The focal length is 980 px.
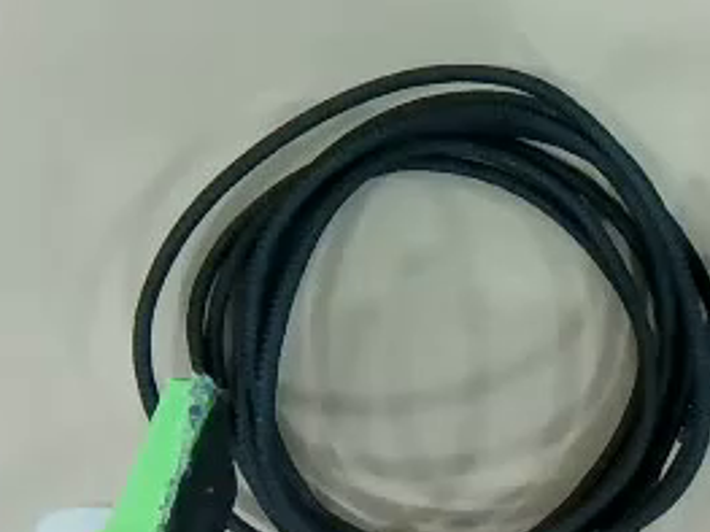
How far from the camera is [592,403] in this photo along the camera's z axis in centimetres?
25.6

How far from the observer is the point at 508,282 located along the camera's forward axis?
254 millimetres

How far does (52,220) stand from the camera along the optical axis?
0.249m

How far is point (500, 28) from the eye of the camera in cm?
25.3

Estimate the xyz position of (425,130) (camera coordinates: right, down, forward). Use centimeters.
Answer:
(1.7, -3.3, 24.0)

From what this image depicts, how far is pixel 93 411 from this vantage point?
0.822 ft

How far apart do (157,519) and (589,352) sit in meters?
0.169

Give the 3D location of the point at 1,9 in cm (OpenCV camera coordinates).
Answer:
(-9.7, -6.6, 24.7)

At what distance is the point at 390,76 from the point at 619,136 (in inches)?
2.56

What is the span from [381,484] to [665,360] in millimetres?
81

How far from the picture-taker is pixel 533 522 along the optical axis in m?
0.256

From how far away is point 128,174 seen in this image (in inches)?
9.82

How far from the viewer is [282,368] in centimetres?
25.2
